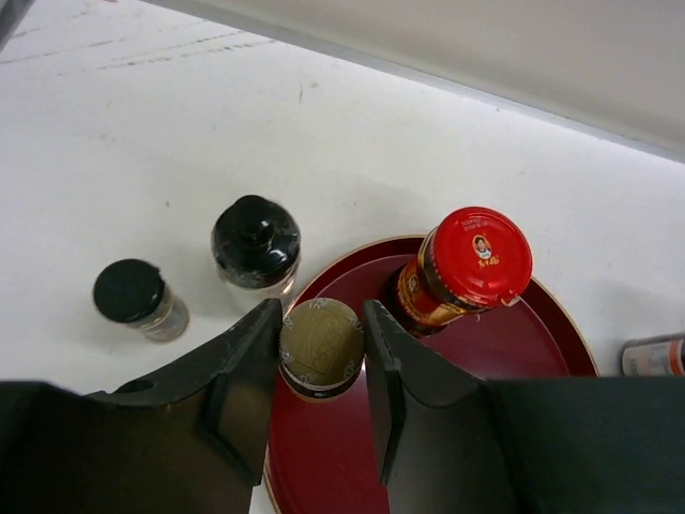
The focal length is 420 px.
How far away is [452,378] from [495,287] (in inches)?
7.52

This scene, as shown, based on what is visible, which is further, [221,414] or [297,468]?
[297,468]

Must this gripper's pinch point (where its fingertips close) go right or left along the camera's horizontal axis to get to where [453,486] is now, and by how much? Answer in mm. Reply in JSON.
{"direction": "right", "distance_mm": 19}

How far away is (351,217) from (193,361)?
328 mm

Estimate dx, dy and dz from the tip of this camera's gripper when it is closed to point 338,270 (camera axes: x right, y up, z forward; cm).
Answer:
(0.8, 1.0, 22.1)

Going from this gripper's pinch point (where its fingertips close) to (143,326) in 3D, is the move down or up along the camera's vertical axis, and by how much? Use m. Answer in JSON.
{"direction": "down", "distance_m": 0.025}

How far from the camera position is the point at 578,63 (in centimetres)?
43.8

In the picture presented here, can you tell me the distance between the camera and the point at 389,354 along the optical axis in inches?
3.68

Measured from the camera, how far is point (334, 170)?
421 millimetres

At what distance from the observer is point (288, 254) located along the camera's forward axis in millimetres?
270

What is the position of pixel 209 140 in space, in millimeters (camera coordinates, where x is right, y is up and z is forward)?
(-124, 120, 410)

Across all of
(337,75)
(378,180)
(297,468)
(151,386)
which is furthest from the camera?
(337,75)

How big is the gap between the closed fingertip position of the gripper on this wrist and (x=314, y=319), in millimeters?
14

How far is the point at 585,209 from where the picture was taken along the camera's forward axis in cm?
45.5

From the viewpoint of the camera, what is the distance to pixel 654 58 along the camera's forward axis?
0.413 metres

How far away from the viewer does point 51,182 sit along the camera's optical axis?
1.221 ft

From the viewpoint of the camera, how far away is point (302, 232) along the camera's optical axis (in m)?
0.394

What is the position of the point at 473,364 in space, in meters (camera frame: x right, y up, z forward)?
(0.126, -0.092, 0.376)

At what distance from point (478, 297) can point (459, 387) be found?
19.1 centimetres

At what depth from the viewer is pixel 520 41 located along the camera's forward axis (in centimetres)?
42.9

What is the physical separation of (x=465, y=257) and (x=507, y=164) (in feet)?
0.831

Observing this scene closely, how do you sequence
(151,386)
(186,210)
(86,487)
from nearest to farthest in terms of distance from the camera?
1. (86,487)
2. (151,386)
3. (186,210)

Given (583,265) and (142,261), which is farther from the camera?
(583,265)

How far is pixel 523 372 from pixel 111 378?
1.166 feet

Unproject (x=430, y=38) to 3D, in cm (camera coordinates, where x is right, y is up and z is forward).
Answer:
(10.5, 24.5, 45.1)

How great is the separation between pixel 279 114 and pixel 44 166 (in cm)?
22.5

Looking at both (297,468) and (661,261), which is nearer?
(297,468)
